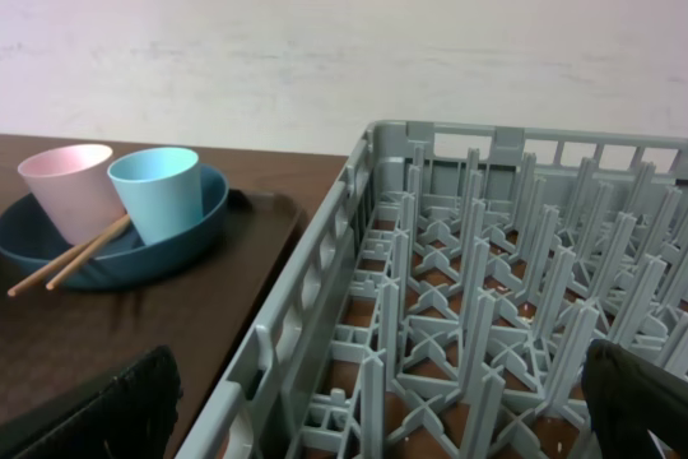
Prompt: Going by the photo, to move the light blue cup seen at (166, 208) to where the grey rack seen at (474, 225) is, would you go right or left?
Response: right

Prompt: Out of the blue plate seen at (129, 263) and the pinkish-white cup seen at (52, 174), which is closer to where the gripper's fingertips are?
Response: blue plate

